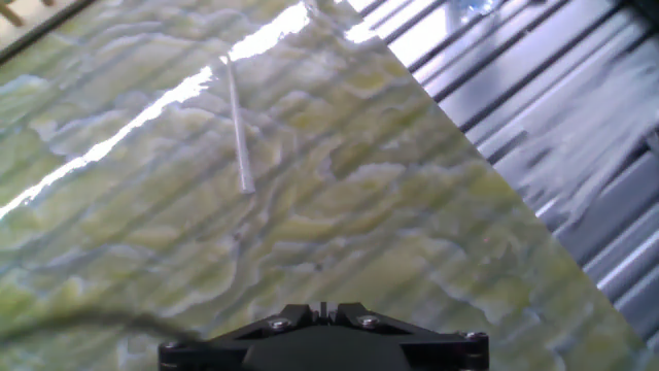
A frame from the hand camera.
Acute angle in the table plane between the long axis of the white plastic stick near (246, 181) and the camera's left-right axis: 78 deg
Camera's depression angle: 76 deg
